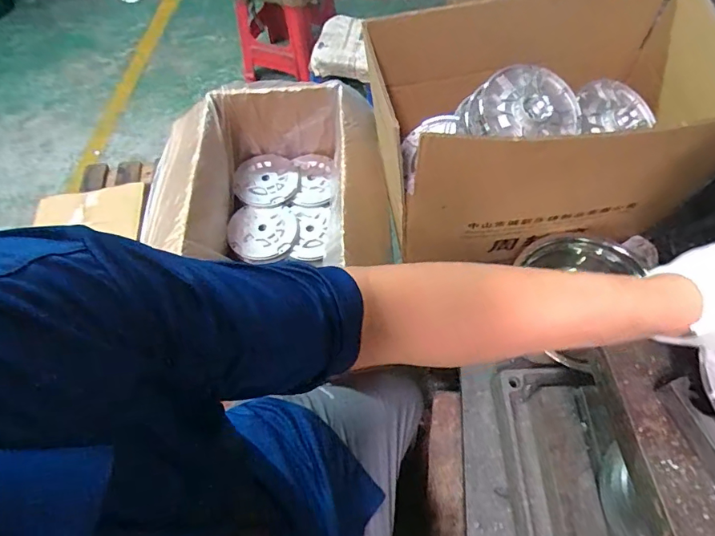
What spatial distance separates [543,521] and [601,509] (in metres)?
0.07

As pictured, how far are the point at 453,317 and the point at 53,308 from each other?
0.27 meters

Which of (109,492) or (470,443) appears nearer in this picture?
(109,492)

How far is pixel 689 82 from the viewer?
63.1cm

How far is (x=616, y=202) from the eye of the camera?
0.69 meters

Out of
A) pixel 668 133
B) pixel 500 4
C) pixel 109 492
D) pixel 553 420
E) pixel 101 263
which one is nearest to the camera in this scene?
pixel 109 492

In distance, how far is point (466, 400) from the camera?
68.8cm

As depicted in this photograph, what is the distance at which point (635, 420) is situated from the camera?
0.38 m

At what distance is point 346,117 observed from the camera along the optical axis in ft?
2.71

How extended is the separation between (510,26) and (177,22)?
80.88 inches

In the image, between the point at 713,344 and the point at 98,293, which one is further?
the point at 713,344

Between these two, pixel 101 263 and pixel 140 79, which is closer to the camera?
pixel 101 263

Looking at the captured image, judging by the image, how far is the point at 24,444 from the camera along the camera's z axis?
196mm

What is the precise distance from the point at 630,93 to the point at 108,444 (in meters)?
0.75

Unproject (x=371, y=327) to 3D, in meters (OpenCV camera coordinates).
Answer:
(0.011, 0.048, 0.374)

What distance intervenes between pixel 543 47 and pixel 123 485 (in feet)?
2.59

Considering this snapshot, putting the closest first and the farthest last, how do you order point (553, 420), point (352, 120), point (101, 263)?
point (101, 263) < point (553, 420) < point (352, 120)

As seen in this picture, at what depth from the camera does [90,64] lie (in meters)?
2.16

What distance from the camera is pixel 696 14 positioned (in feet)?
1.98

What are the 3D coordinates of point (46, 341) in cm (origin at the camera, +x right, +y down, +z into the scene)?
(-13.9, 3.3, 20.7)

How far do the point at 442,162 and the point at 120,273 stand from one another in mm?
435

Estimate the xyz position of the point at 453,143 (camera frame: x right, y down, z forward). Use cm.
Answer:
(11.5, -14.9, 55.4)

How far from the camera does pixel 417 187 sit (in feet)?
2.12
